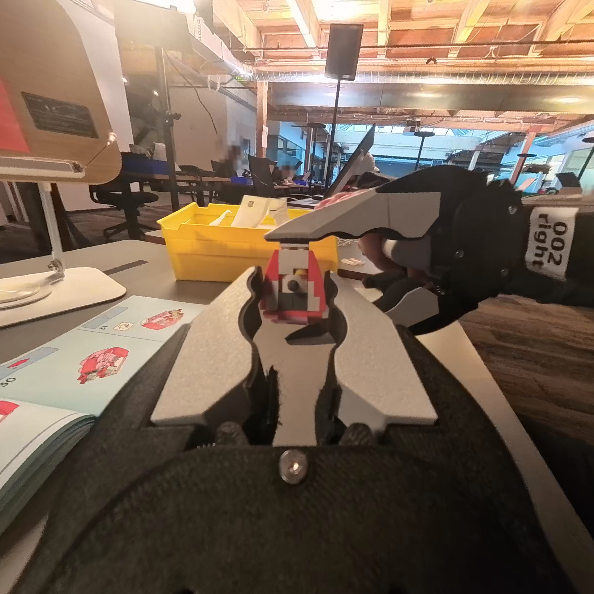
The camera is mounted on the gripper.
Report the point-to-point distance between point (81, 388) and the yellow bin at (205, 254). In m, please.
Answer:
approx. 0.253 meters
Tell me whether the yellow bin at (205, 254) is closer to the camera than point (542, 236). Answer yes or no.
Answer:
no
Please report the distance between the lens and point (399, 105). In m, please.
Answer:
approx. 4.995 meters
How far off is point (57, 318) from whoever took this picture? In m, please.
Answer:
approx. 0.300 meters
